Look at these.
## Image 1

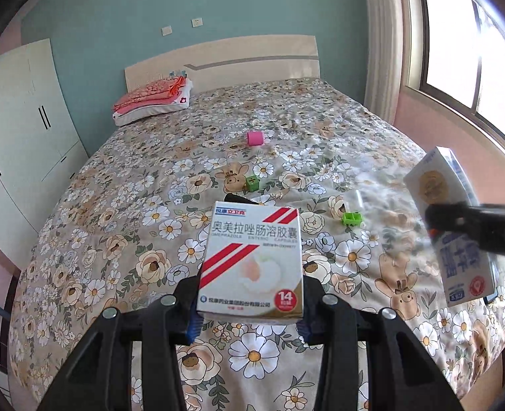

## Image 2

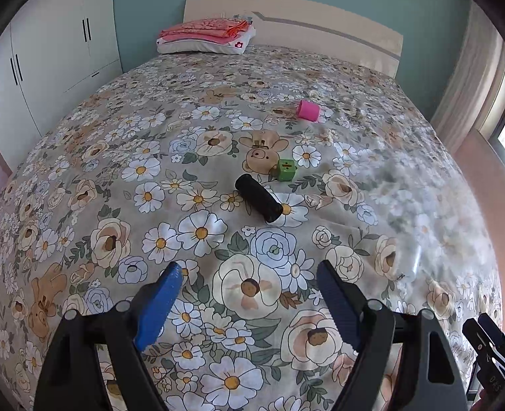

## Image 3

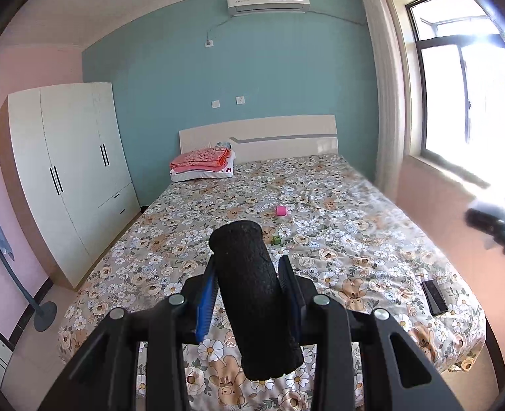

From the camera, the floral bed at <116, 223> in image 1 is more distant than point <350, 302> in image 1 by twenty-two centimetres.
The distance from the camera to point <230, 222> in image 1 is ten centimetres.
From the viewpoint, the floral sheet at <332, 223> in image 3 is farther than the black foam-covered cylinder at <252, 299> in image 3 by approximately ninety-one centimetres.
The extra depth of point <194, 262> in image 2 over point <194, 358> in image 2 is seven centimetres.
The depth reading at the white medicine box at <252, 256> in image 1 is nine centimetres.
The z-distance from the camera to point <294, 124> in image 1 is eighty-seven centimetres.
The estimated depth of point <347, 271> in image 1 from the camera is thirty-six centimetres.
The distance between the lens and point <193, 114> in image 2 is fifty-one centimetres.
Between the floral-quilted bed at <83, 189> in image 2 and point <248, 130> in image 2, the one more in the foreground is the floral-quilted bed at <83, 189> in image 2.
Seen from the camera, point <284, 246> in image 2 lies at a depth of twenty-nine centimetres.
